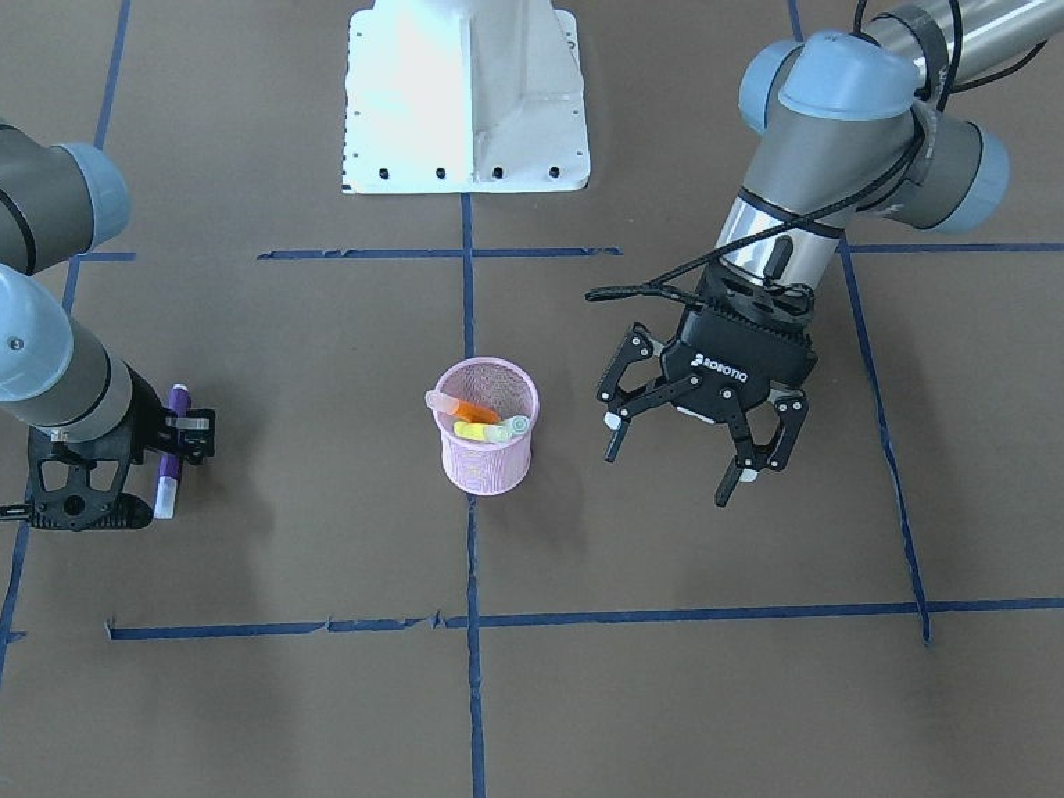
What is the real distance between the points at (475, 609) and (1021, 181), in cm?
78.1
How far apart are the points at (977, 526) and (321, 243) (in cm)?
70.6
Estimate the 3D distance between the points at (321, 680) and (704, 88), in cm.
79.6
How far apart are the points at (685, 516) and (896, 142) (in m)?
0.381
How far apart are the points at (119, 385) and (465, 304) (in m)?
0.385
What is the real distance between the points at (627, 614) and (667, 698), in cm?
8.1
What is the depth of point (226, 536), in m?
0.855
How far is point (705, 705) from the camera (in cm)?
81.3
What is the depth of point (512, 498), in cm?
88.4
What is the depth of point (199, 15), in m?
1.116
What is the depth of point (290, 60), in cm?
109.5
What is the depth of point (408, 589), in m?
0.847
